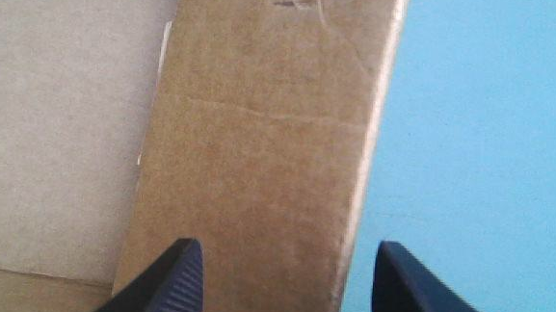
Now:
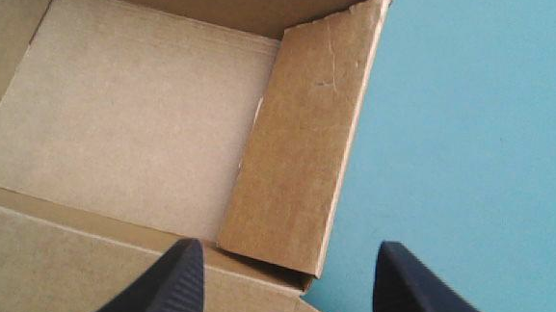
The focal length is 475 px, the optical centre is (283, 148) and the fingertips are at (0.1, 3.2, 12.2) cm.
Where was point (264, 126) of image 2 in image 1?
[177, 86]
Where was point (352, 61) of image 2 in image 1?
out of view
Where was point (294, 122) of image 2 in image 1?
[235, 91]
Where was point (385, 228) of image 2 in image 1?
[398, 232]
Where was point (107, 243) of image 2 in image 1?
out of view
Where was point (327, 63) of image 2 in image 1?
out of view
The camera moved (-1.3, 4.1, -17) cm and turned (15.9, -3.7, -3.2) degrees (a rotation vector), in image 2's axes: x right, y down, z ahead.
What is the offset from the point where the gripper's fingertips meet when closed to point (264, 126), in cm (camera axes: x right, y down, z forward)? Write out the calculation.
Same point in image 1: (177, 86)
Lens distortion: small
Corrected for the turn = (177, 86) rotated by (-15.9, 3.7, 3.2) degrees = (209, 214)
Shift in y = 214 − 126 = 88 px
Pixels from centre = 214 − 148 = 66 px
Depth = (focal length × move down − pixels from centre × move ahead) / shift = (475 × 4.1 − 66 × (-17)) / 88 = (1947.5 − (-1122)) / 88 = 3069.5 / 88 = 34.9 cm
Right of the camera = (x − centre x) × depth / focal length = (264 − 283) × 34.9 / 475 = -1.4 cm
Down from the camera = (y − centre y) × depth / focal length = (126 − 148) × 34.9 / 475 = -1.6 cm
Offset = (right, down, depth) − fingertips = (-1.4, -1.6, 34.9) − (0.1, 3.2, 12.2) = (-1.5, -4.8, 22.7) cm
Between the fingers? no
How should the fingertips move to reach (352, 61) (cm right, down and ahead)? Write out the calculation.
Same point in image 1: out of view, so can't triangulate
Depth by eye ≈ 29.7 cm
Right of the camera = (x − centre x) × depth / focal length = (352 − 283) × 29.7 / 475 = 4.3 cm
Down from the camera = (y − centre y) × depth / focal length = (61 − 148) × 29.7 / 475 = -5.4 cm
Offset = (right, down, depth) − fingertips = (4.3, -5.4, 29.7) − (0.1, 3.2, 12.2) = (4.2, -8.6, 17.5) cm
Between the fingers? no
